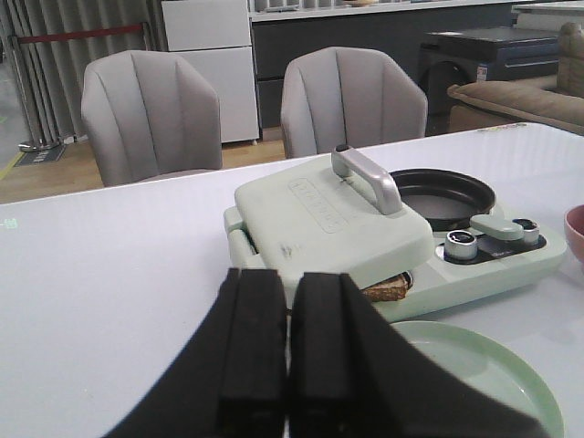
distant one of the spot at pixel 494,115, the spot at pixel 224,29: The spot at pixel 224,29
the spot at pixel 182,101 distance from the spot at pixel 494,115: 1.204 m
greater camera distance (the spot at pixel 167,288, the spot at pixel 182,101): The spot at pixel 182,101
